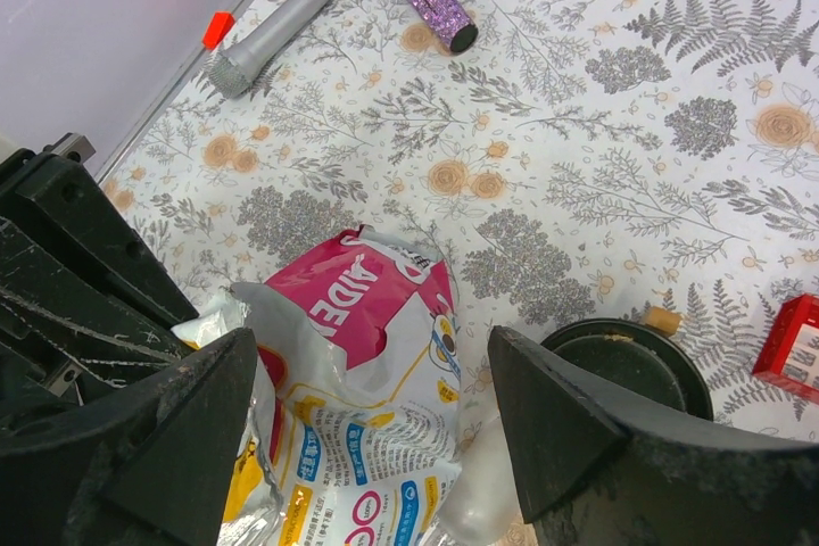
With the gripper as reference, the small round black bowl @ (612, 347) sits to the right.
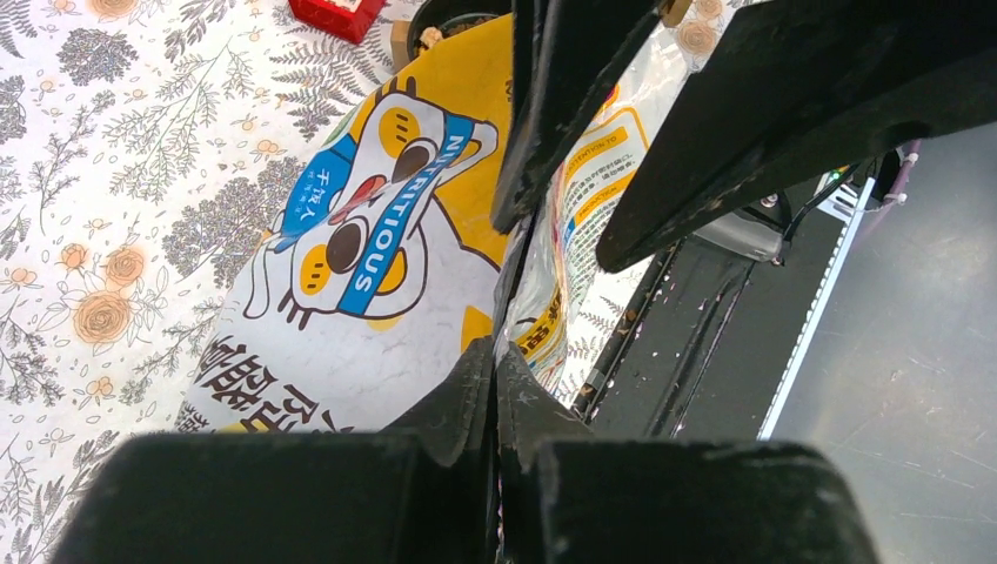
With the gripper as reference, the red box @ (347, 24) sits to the left.
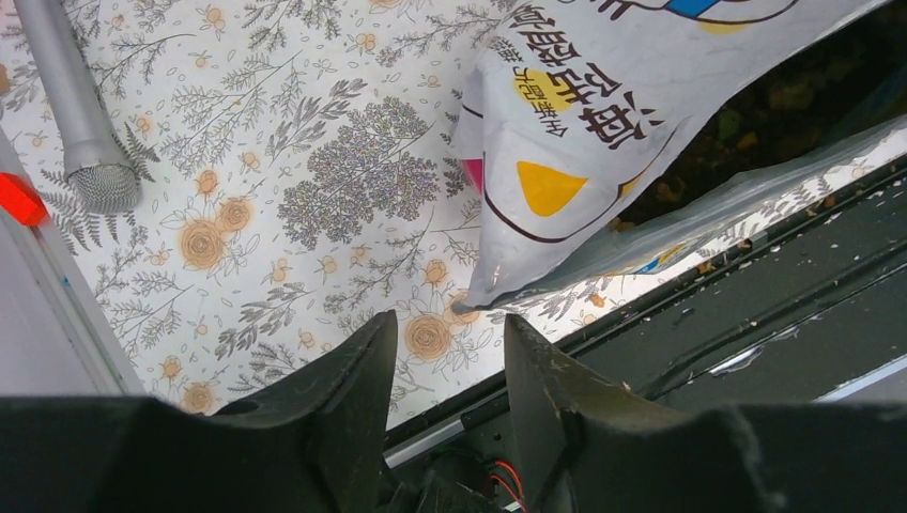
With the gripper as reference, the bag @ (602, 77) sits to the right.
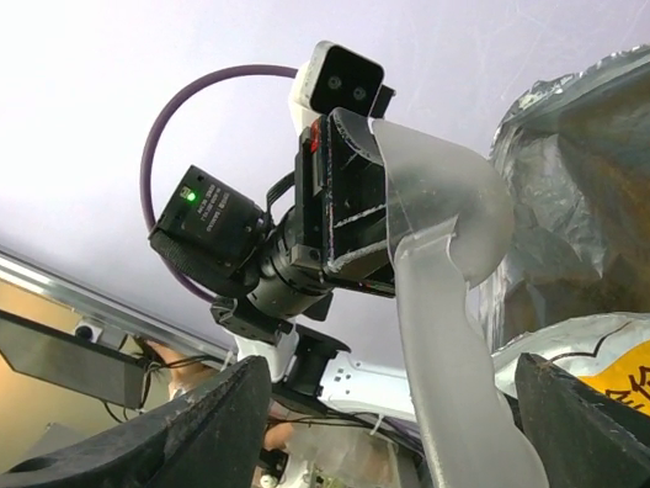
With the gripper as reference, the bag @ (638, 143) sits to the right.
